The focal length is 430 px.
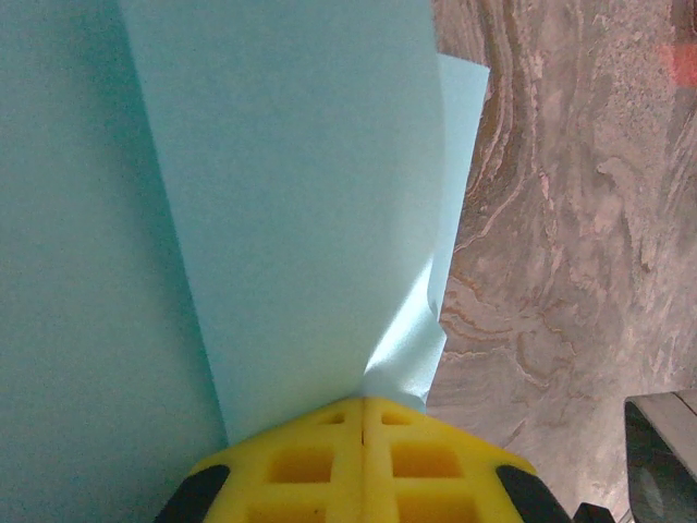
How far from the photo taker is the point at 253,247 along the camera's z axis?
0.06 metres

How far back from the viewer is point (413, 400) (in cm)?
10.4

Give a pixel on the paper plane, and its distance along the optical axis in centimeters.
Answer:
(294, 196), 6.6 centimeters

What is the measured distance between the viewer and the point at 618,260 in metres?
0.18

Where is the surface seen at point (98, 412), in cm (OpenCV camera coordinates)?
(-3.4, 2.0, 5.7)

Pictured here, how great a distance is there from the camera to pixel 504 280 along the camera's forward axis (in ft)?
0.39

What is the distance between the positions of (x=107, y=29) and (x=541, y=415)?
192 mm

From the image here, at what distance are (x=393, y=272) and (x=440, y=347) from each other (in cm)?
3.0

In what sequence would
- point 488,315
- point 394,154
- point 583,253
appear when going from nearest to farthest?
point 394,154
point 488,315
point 583,253

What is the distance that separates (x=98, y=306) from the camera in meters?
0.05

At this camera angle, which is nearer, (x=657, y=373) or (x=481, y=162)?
(x=481, y=162)

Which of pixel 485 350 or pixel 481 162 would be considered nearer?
pixel 481 162

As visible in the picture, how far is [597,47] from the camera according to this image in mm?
114

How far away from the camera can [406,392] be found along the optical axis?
10.2 cm

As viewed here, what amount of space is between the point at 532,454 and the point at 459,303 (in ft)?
0.39

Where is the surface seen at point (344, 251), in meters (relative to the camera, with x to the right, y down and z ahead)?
(-0.002, -0.002, 0.076)

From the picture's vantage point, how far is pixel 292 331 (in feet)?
0.24

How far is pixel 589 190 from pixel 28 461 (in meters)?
0.15
